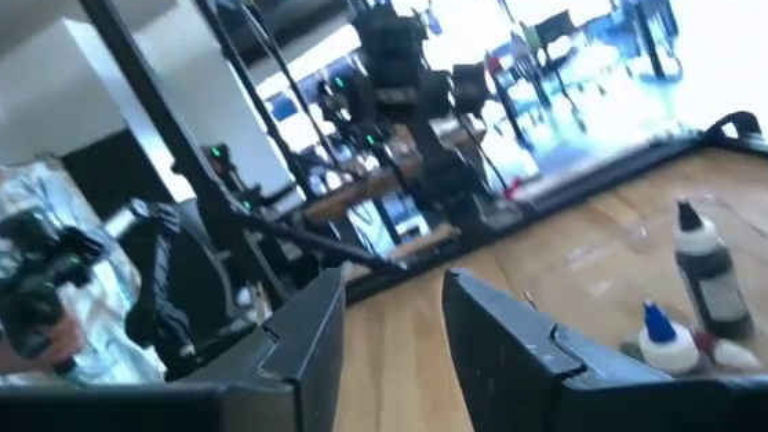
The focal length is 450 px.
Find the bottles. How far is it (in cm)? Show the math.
Location: (694, 280)
Opposite edges: (683, 199), (730, 338)
Size in the image = sqrt((730 - 683)^2 + (338 - 199)^2) = 147 px
True size ≈ 11.8 cm
Depth = focal length * true size / size in the image = 450 * 11.8 / 147 = 36.1 cm
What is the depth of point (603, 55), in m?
3.785
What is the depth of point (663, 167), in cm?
67.0
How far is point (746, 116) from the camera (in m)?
0.633
